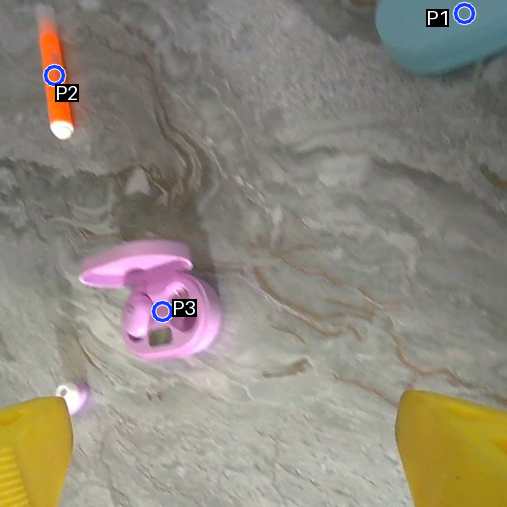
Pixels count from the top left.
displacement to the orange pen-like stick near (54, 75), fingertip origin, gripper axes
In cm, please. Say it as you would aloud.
Thirteen centimetres left, five centimetres up, twenty-nine centimetres forward

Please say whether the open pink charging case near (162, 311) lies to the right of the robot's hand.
No

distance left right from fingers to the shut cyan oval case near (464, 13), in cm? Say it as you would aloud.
Eight centimetres right

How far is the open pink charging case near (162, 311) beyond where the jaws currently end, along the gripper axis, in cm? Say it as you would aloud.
Twelve centimetres

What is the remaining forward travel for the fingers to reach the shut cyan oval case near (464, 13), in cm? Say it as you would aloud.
Ten centimetres

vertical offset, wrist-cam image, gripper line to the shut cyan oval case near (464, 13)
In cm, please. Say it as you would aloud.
Eight centimetres up

